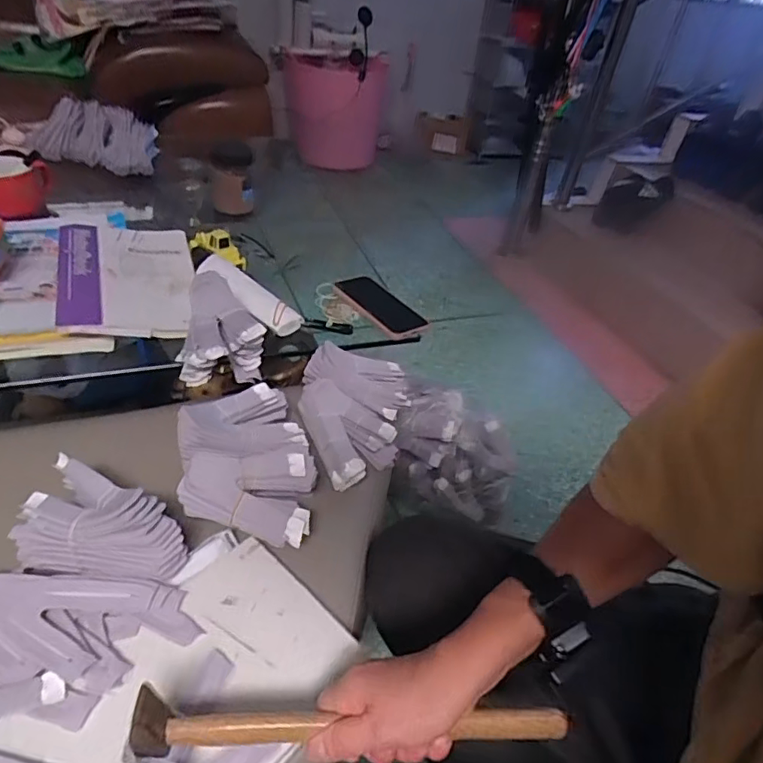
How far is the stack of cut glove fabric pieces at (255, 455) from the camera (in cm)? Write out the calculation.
Edges: (262, 382), (262, 541)
Real size across the line of sight ≈ 16.6 cm
Size in pixels = 541 - 382 = 159 px
Focal length ≈ 540 px
Distance = focal length · real size / size in pixels = 540 · 16.6 / 159 = 56.4 cm
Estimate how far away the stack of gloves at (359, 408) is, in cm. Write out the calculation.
Edges: (337, 346), (337, 490)
Real size across the line of sight ≈ 17.7 cm
Size in pixels = 490 - 346 = 144 px
Distance = focal length · real size / size in pixels = 540 · 17.7 / 144 = 66.4 cm
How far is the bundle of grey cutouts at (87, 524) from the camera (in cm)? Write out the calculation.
Edges: (9, 534), (184, 534)
Real size across the line of sight ≈ 15.6 cm
Size in pixels = 184 - 9 = 175 px
Distance = focal length · real size / size in pixels = 540 · 15.6 / 175 = 48.1 cm
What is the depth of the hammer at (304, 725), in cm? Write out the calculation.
Edges: (131, 720), (566, 720)
Real size across the line of sight ≈ 28.7 cm
Size in pixels = 566 - 131 = 435 px
Distance = focal length · real size / size in pixels = 540 · 28.7 / 435 = 35.6 cm
